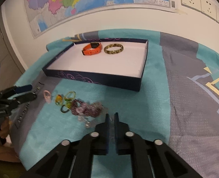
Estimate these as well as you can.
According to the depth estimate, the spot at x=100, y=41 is 30.5 cm from the camera.
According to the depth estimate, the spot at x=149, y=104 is 13.8 cm from the camera.
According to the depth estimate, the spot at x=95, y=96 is 16.9 cm from the camera.
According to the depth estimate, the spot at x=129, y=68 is 20.6 cm from the camera.
